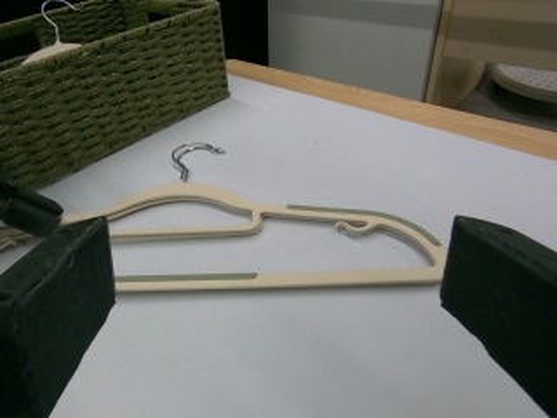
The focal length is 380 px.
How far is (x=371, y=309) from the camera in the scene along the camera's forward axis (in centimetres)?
25.2

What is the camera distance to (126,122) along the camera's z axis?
425 millimetres

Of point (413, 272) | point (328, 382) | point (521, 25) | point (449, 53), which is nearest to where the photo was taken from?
point (328, 382)

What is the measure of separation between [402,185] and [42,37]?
21.62 inches

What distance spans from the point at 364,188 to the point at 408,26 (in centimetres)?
126.0

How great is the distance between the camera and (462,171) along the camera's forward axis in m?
0.36

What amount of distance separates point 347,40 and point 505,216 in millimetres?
1359

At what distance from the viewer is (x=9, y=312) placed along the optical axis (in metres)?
0.06

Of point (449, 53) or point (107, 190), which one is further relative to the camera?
point (449, 53)

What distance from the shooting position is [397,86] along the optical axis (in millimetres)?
1516

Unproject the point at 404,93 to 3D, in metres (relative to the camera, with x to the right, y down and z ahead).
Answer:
(0.486, -0.450, 1.519)

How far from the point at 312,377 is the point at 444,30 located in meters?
1.43

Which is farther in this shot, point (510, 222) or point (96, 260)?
point (510, 222)

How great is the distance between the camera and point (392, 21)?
1.39 m

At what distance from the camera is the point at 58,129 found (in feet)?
1.21

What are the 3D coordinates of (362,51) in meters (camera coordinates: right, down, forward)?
(0.323, -0.610, 1.497)

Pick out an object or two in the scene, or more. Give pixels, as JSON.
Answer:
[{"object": "hanger", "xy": [211, 194]}]

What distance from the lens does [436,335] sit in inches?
9.30
